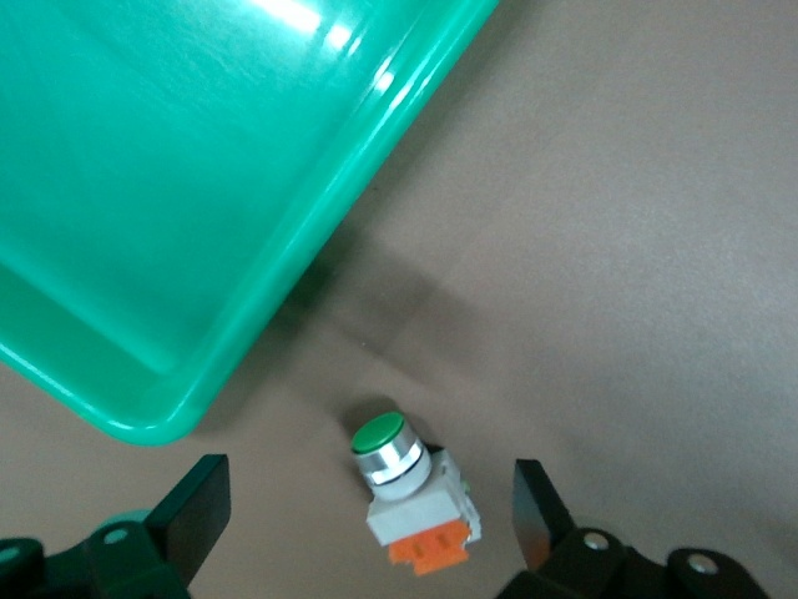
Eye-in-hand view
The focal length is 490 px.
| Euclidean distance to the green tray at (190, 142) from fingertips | 146 mm |
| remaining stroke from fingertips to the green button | 34 mm |
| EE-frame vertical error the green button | up by 8 mm |
